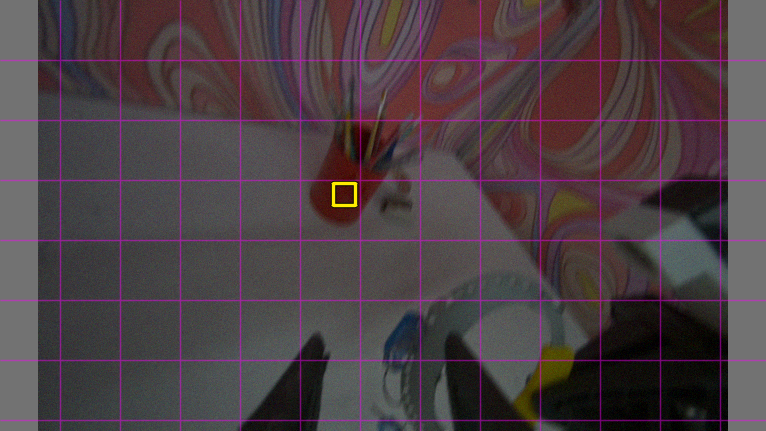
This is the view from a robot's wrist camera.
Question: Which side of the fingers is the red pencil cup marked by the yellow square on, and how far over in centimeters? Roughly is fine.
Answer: 5 centimeters left

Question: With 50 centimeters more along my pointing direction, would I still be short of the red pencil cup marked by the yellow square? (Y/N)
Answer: N

